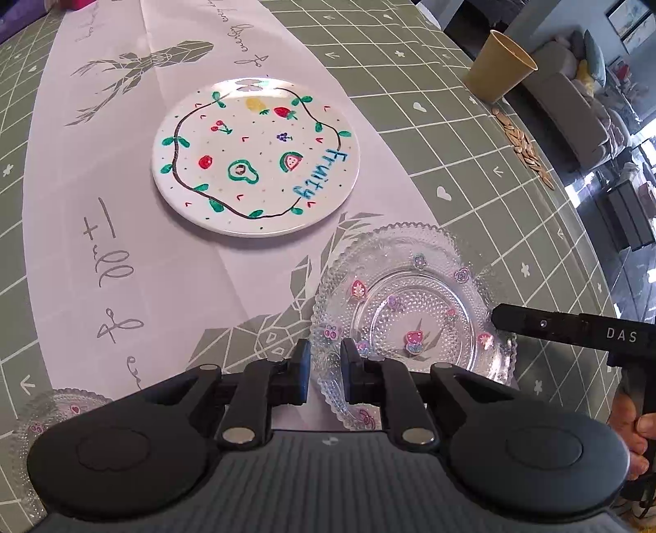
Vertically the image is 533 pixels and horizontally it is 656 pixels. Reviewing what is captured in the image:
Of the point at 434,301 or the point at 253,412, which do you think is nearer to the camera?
the point at 253,412

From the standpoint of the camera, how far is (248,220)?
0.177 meters

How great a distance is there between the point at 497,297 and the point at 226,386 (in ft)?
0.688

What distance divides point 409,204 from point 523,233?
0.442ft

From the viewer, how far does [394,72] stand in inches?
10.98

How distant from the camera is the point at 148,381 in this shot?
0.469 ft

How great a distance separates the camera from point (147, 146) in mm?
182

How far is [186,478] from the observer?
41mm

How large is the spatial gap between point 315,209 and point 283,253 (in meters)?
0.034

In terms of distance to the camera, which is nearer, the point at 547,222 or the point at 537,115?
the point at 547,222

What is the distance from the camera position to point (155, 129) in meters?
0.188

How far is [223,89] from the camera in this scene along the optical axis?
20.2 centimetres

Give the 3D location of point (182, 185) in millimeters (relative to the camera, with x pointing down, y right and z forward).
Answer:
(-56, -92, 172)

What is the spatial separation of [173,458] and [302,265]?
14.7 centimetres

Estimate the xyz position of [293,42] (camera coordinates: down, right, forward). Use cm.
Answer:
(-24.5, -3.7, 25.5)

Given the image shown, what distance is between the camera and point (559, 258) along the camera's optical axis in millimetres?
264

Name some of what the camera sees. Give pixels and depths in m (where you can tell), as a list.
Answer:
- clear glass plate (414, 312)
- tan paper cup (500, 66): 0.257 m
- white ceramic plate (256, 158): 0.194 m

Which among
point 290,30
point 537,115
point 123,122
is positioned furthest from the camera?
point 537,115
